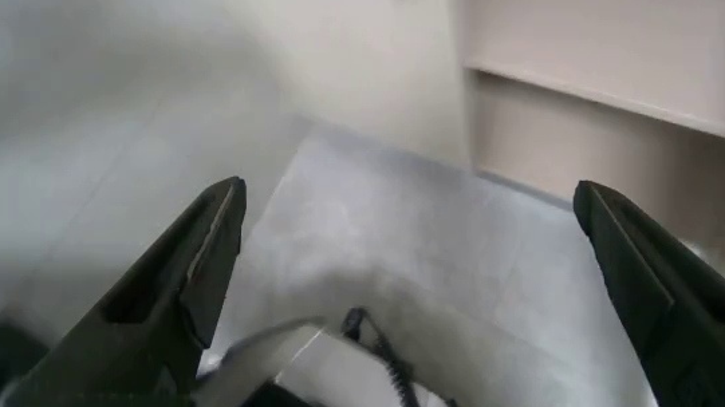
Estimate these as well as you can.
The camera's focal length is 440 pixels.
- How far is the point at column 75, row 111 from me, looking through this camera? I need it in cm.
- 60.8 cm
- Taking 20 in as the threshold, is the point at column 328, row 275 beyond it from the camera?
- yes
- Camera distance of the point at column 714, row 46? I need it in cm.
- 48.9 cm
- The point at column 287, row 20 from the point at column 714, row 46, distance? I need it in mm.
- 534 mm
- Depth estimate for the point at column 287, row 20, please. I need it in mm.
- 610 mm
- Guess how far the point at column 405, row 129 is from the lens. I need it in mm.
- 735 mm
